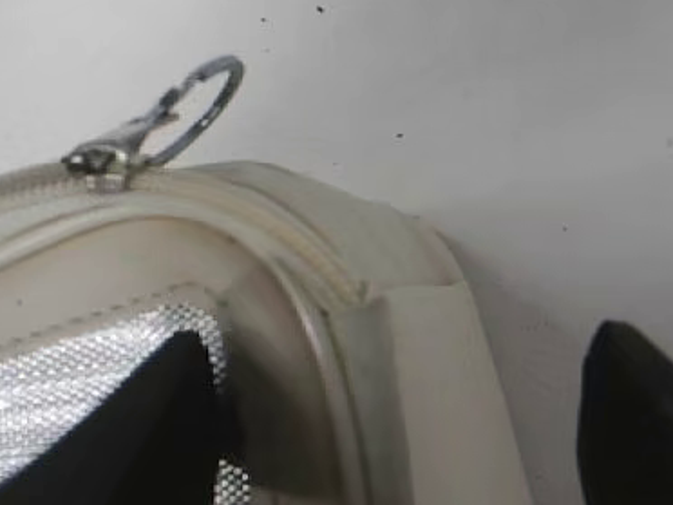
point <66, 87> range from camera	10.7 inches.
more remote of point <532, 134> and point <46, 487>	Point <532, 134>.
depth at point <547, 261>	8.2 inches.
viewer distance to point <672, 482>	3.4 inches.
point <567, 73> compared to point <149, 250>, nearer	Point <149, 250>.
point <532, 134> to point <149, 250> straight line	5.0 inches.
